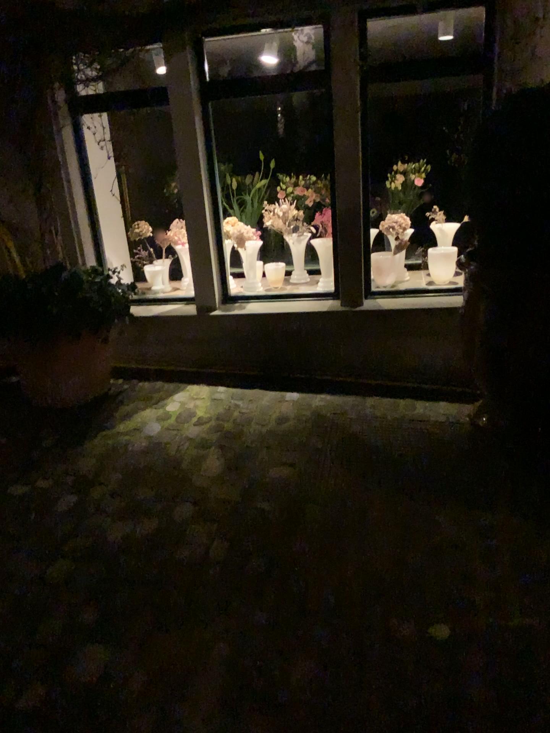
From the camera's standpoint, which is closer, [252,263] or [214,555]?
[214,555]

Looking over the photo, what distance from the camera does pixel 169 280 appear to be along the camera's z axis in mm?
3850

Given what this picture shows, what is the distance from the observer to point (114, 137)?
119 inches

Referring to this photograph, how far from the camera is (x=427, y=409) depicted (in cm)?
304

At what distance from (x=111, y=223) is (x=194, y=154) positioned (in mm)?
980

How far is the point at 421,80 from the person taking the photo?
2992 millimetres

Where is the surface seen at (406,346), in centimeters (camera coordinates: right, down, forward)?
(71, -6, 325)

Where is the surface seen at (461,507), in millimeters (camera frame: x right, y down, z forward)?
(695, 551, 2258)

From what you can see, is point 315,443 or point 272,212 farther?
point 272,212

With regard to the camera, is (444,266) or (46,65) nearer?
(46,65)

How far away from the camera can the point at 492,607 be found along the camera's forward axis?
70.2 inches

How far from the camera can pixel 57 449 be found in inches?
107

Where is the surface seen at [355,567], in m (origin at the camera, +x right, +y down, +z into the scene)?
(0.26, 0.67, 1.95)

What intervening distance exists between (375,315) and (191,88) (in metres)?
1.49

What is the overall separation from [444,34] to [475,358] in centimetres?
158

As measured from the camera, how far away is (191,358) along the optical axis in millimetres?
3467

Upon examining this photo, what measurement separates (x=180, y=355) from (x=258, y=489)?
1.31m

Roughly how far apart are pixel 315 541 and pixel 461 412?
1260 millimetres

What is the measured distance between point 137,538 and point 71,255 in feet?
6.20

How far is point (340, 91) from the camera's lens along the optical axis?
3.02 metres

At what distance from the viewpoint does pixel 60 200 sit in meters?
3.32

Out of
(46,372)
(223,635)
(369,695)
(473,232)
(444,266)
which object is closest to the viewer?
(369,695)

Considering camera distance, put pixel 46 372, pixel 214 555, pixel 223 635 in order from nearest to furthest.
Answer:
1. pixel 223 635
2. pixel 214 555
3. pixel 46 372
